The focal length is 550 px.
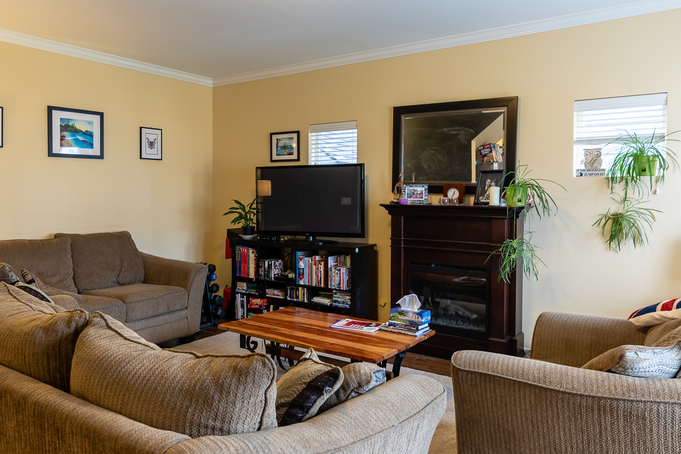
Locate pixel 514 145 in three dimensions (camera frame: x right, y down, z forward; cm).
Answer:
(132, -63, 440)

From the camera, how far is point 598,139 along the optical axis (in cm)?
415

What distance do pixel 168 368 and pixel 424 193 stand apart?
3.49 m

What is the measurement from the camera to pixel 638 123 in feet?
13.1

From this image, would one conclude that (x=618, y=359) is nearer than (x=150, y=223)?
Yes

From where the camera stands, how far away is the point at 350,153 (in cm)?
518

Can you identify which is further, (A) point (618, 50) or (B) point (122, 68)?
(B) point (122, 68)

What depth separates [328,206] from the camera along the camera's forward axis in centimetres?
506

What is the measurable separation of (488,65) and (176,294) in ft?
10.2

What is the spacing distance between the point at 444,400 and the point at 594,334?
1.37m

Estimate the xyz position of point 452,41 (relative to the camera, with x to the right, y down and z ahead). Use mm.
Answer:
(893, -1513, 4597)

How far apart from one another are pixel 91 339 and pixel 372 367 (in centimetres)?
83

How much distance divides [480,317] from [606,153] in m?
1.50

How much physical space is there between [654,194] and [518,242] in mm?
914

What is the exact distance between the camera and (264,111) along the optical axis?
566cm

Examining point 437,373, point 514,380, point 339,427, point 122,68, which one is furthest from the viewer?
point 122,68

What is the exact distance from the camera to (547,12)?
4071mm

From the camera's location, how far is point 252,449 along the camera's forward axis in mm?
1149

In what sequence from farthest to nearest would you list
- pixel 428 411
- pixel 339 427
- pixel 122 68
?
pixel 122 68 > pixel 428 411 > pixel 339 427

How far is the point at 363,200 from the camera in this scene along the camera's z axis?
5037 mm

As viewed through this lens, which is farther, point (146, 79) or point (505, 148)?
point (146, 79)

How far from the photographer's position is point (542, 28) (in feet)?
14.0

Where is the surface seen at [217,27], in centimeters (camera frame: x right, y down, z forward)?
(-95, -154, 418)
